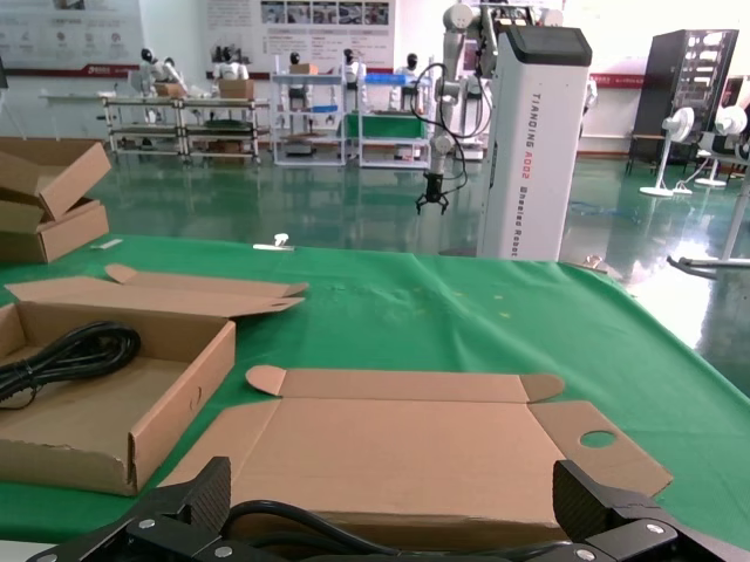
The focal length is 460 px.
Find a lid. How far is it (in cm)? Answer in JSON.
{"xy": [399, 452], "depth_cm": 33.1}
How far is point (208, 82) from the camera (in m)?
5.857
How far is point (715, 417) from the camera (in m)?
0.402
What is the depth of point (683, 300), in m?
2.262
